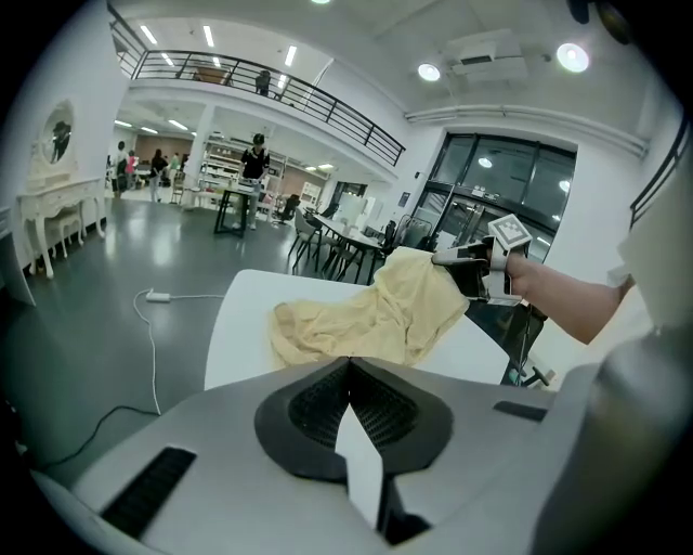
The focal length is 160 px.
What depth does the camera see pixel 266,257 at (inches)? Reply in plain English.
The z-distance from the camera to pixel 266,257 is 87.4 inches.
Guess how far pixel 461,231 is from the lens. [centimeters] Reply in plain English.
Measured from the camera, pixel 461,231 is 340.6 centimeters away.
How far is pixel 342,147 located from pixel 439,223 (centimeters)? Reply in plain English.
Measured in 3D, the distance from pixel 342,147 to pixel 439,223 is 328.4 centimeters.
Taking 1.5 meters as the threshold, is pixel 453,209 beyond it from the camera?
Yes.
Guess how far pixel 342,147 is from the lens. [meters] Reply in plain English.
From where the picture was taken, pixel 342,147 is about 3.754 meters away.
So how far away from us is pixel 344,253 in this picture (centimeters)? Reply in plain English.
From where the picture was taken, pixel 344,253 is about 221.5 centimeters away.
